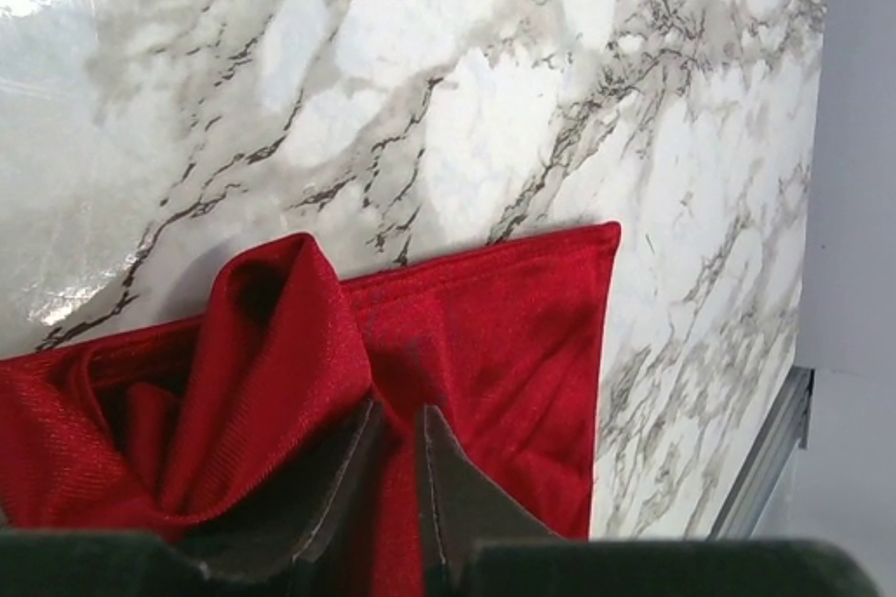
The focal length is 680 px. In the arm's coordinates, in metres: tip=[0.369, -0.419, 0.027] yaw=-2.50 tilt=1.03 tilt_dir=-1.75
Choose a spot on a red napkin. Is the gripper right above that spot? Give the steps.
Red napkin: at (150, 429)
Going straight down, the gripper lands at: (361, 409)
Gap right in the image ~ -0.053 m
Gap up in the image ~ 0.013 m (measured parallel to the ground, though from here the point appears below the landing spot)
Image right, in the arm's axes = (cos(yaw), sin(yaw)) = (cos(-2.50), sin(-2.50)) = (-0.801, -0.598)
Image up, in the arm's axes = (-sin(yaw), cos(yaw)) = (0.598, -0.801)
Move = gap right * image right + gap up * image up = -0.053 * (-0.801, -0.598) + 0.013 * (0.598, -0.801) = (0.050, 0.021) m
Goal = tip + move = (0.369, -0.419) + (0.050, 0.021) = (0.419, -0.398) m
Distance to move = sqrt(0.050**2 + 0.021**2) = 0.054 m
Lined up (within 0.02 m)? 0.054 >= 0.02, so no
